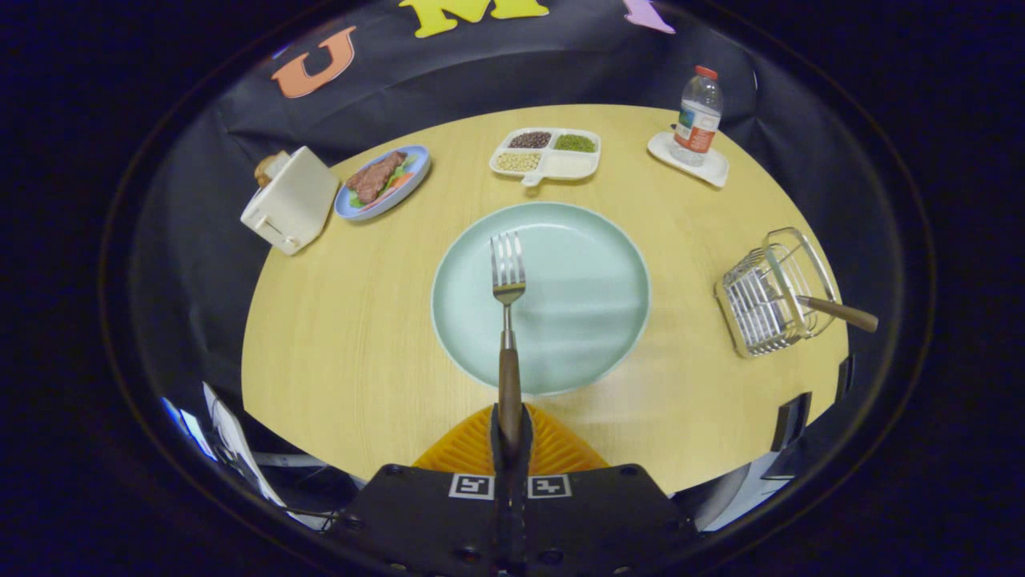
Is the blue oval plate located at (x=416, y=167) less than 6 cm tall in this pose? Yep.
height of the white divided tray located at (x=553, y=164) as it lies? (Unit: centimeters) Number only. 1.7
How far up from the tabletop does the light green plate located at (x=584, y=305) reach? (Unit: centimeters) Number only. 2.1
